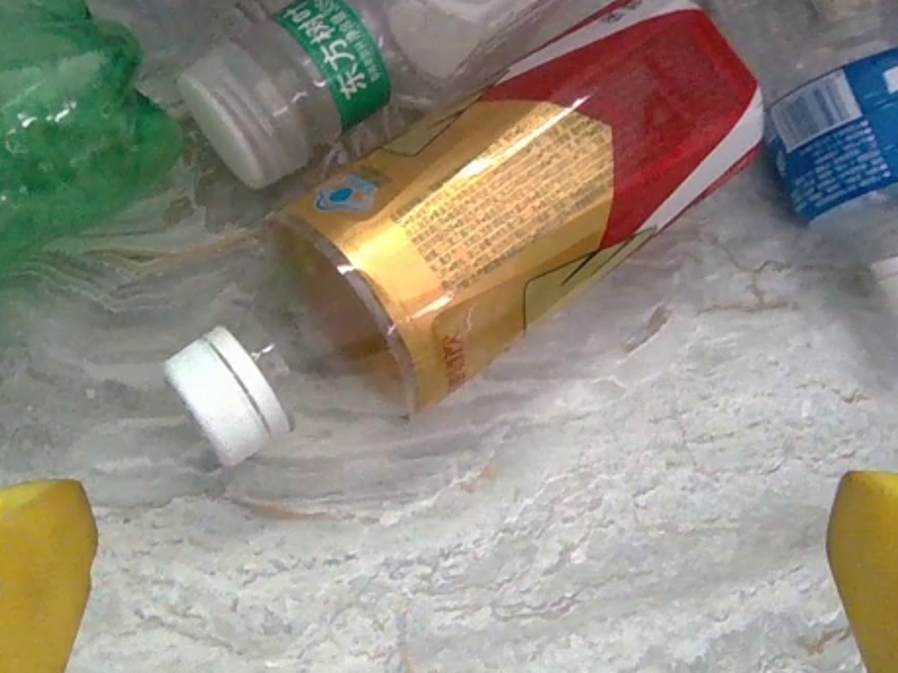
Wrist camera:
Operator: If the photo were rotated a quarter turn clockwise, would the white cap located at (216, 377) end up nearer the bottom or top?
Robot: Top.
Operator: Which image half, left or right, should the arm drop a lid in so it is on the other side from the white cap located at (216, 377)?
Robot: Right.
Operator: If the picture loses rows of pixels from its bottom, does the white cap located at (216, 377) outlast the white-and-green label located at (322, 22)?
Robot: No.
